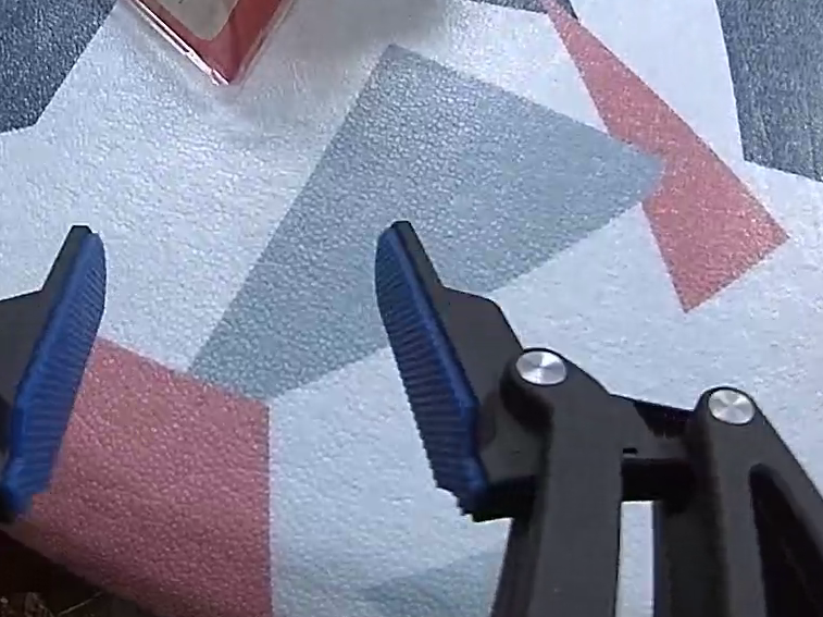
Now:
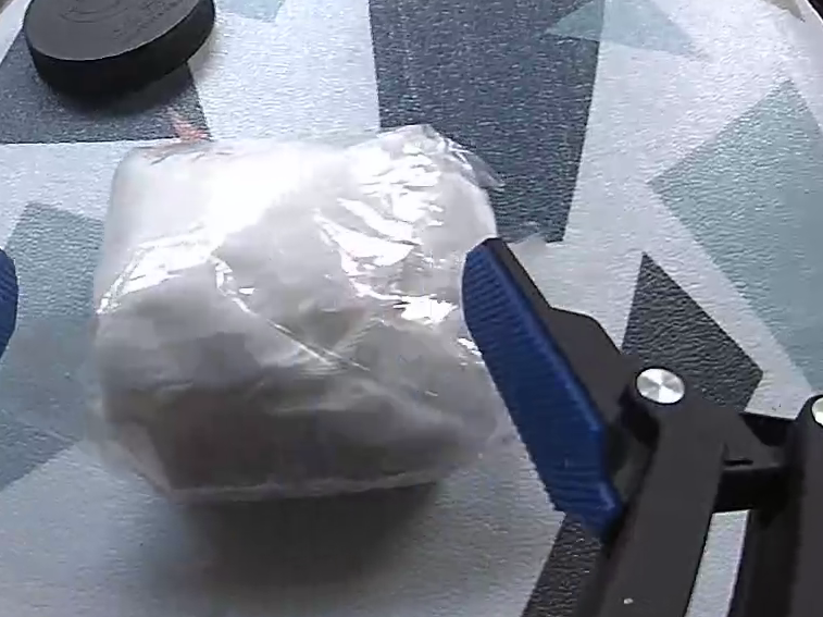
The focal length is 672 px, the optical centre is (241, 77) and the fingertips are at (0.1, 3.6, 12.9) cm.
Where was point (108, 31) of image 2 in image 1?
out of view
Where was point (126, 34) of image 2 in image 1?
out of view
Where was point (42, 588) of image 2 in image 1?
[408, 476]
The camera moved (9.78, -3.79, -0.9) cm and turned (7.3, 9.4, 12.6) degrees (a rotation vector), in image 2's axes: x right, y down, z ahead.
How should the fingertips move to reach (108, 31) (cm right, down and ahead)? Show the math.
Match in image 1: out of view, so can't triangulate
Depth by eye ≈ 29.7 cm
Right of the camera = (x − centre x) × depth ÷ focal length = (108 − 241) × 29.7 ÷ 672 = -5.9 cm
Down from the camera = (y − centre y) × depth ÷ focal length = (31 − 77) × 29.7 ÷ 672 = -2.0 cm
Offset = (right, down, depth) − fingertips = (-5.9, -2.0, 29.7) − (0.1, 3.6, 12.9) = (-6.0, -5.6, 16.8) cm
Is that point where the fingertips would close? no
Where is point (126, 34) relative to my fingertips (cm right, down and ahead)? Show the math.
Match in image 1: out of view, so can't triangulate
Depth by eye ≈ 29.3 cm
Right of the camera = (x − centre x) × depth ÷ focal length = (126 − 241) × 29.3 ÷ 672 = -5.0 cm
Down from the camera = (y − centre y) × depth ÷ focal length = (34 − 77) × 29.3 ÷ 672 = -1.9 cm
Offset = (right, down, depth) − fingertips = (-5.0, -1.9, 29.3) − (0.1, 3.6, 12.9) = (-5.1, -5.5, 16.4) cm
Is that point where the fingertips would close? no
